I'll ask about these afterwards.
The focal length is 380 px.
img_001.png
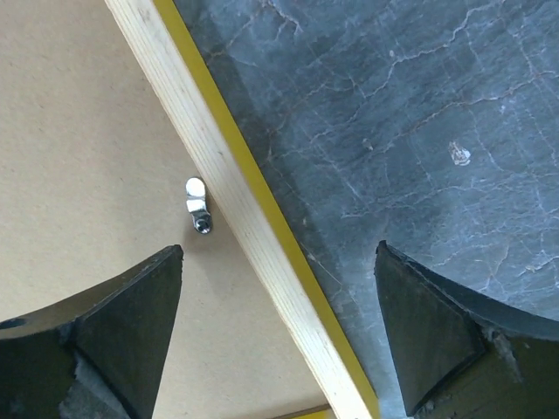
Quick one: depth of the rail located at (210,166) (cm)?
13.6
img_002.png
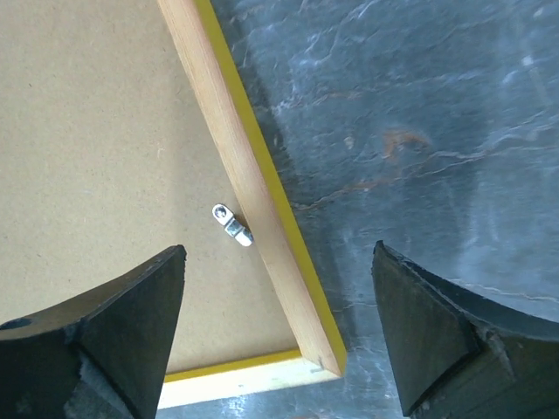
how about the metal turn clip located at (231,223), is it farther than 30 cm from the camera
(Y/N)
N
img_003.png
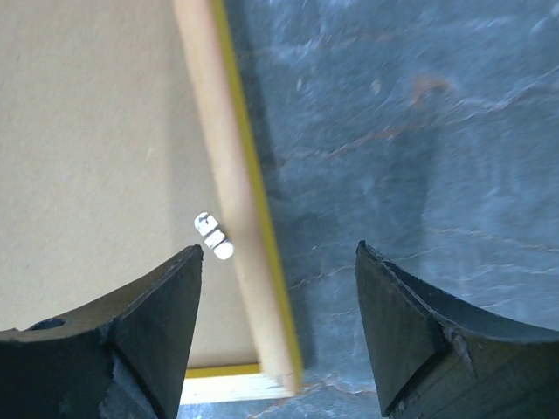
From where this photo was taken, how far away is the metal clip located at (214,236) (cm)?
18.3
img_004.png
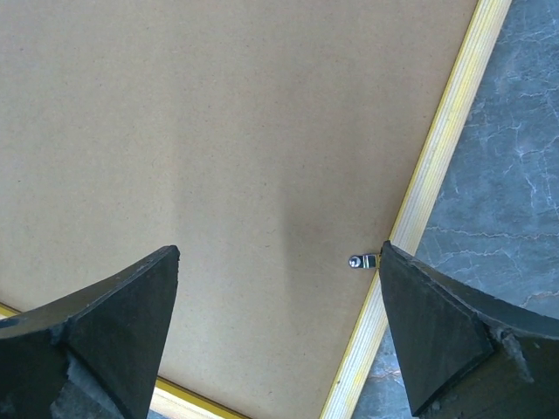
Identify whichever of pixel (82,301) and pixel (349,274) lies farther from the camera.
pixel (349,274)
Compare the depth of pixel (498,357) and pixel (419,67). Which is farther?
pixel (419,67)
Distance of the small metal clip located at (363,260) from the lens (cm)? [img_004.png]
22.4
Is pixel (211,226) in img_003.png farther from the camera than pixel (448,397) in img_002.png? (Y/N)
Y
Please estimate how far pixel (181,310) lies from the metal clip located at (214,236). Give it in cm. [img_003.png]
7.0
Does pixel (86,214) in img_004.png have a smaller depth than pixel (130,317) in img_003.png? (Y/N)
N
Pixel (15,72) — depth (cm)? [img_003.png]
18.2
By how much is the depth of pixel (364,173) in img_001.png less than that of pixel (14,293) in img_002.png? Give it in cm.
8.9
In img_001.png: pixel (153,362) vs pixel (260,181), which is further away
pixel (260,181)
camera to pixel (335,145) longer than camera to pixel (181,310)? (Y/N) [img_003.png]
Y
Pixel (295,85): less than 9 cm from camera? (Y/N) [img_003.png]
N
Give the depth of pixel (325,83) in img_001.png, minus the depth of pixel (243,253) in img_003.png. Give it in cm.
-3.9
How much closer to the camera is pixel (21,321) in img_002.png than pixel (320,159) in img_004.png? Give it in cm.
15.4
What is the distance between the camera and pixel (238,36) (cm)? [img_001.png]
13.8
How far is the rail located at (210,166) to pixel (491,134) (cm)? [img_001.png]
10.3
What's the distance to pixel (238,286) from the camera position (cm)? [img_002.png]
19.6
